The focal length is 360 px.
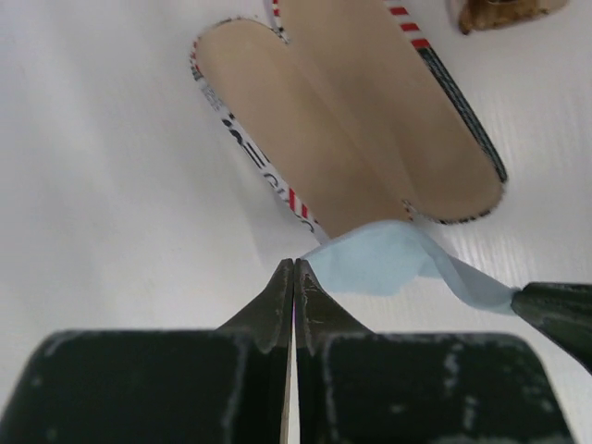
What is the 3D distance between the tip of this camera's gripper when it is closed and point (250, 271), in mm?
99

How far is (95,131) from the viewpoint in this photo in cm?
22.7

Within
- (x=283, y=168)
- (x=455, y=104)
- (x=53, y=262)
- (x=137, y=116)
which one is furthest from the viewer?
(x=53, y=262)

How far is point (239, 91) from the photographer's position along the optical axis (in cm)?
20.2

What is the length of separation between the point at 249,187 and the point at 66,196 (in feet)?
0.40

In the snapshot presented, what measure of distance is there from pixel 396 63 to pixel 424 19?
0.170 feet

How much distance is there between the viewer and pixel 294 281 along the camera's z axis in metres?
0.12

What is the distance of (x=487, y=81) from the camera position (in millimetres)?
204

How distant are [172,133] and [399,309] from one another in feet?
0.61

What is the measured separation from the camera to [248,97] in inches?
7.96

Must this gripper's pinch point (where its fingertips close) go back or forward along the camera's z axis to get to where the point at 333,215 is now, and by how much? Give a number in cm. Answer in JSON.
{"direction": "forward", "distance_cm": 4.5}

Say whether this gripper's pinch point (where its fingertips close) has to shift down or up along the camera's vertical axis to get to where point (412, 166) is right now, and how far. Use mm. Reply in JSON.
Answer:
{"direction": "up", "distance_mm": 49}

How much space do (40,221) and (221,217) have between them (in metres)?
0.12

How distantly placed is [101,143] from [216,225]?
88mm

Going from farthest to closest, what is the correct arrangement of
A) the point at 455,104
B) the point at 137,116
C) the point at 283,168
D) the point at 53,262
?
the point at 53,262
the point at 137,116
the point at 283,168
the point at 455,104

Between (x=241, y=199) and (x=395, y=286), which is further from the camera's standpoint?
(x=241, y=199)

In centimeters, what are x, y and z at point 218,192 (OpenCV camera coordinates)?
(-4.8, -1.9, 23.1)

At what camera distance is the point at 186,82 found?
216mm

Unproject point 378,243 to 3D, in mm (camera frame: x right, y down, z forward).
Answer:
(37, 9, 162)

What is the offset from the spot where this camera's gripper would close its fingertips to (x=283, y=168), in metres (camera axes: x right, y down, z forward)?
(-0.004, -0.046, 0.038)

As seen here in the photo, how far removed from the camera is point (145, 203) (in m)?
0.24

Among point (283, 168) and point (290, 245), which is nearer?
point (283, 168)

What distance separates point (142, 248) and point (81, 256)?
4.5cm

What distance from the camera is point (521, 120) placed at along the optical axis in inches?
8.18

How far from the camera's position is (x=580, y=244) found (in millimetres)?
223

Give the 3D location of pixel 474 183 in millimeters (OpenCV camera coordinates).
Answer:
(89, -20, 179)

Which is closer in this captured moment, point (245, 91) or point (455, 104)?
point (455, 104)
